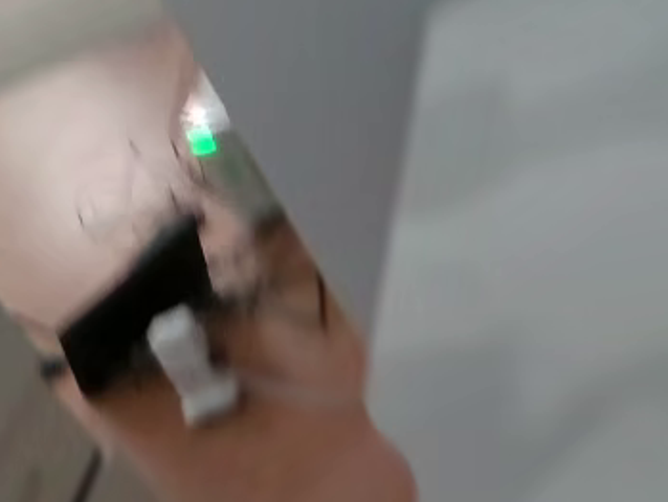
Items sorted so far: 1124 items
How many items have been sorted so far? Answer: So far, 1124 items have been sorted.
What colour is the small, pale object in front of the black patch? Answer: It is white or pale grey.
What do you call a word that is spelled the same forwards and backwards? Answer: A palindrome
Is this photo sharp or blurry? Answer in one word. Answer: Blurry
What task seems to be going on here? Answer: It isn't clear
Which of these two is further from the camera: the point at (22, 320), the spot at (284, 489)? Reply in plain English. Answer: The point at (22, 320) is the more distant one.
